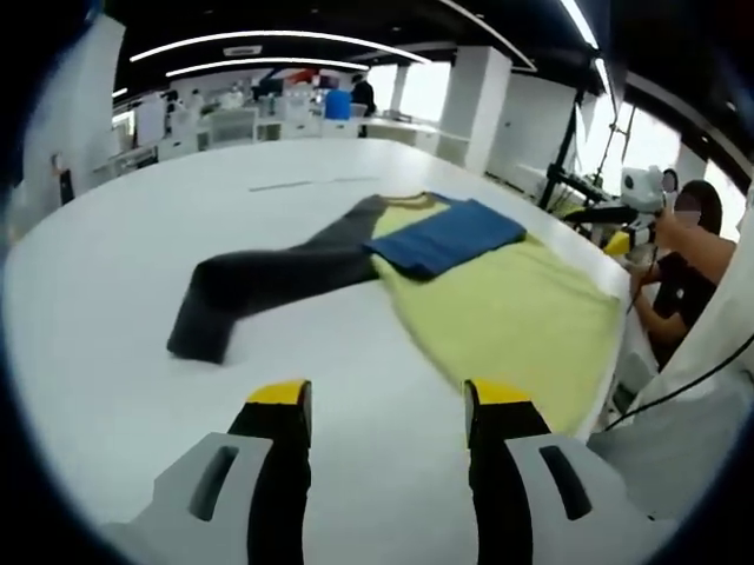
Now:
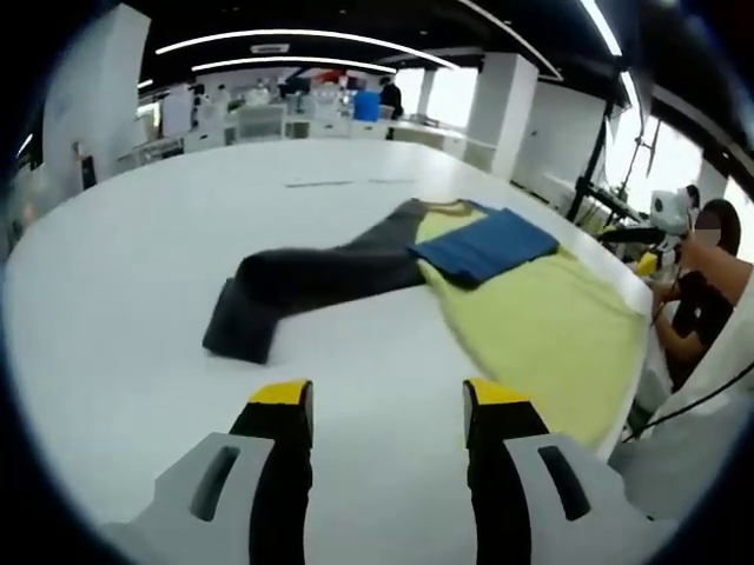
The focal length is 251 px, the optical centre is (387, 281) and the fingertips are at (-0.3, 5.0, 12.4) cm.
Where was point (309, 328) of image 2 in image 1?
[264, 328]
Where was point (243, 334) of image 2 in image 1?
[202, 337]
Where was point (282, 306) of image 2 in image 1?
[237, 308]
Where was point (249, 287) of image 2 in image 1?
[205, 292]
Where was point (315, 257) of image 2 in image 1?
[269, 258]
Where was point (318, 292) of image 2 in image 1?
[272, 292]
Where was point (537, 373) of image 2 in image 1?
[500, 364]
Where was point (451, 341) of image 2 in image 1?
[404, 337]
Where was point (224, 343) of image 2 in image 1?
[186, 346]
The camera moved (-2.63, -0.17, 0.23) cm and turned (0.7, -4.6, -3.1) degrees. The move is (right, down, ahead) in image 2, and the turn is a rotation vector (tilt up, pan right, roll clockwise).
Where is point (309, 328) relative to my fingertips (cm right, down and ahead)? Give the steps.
In image 1: (264, 328)
Lens distortion: too large to triangulate
Estimated depth ≈ 18.5 cm
Right of the camera ≈ -6.0 cm
Down from the camera ≈ 3.7 cm
Offset = (right, down, depth) − fingertips = (-6.0, 3.7, 18.5) − (-0.3, 5.0, 12.4) = (-5.7, -1.3, 6.1) cm
Between the fingers? no
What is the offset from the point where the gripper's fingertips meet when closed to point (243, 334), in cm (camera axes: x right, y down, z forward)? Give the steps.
In image 1: (202, 337)
Lens distortion: too large to triangulate
Estimated depth ≈ 16.0 cm
Right of the camera ≈ -10.6 cm
Down from the camera ≈ 3.9 cm
Offset = (right, down, depth) − fingertips = (-10.6, 3.9, 16.0) − (-0.3, 5.0, 12.4) = (-10.3, -1.1, 3.6) cm
Between the fingers? no
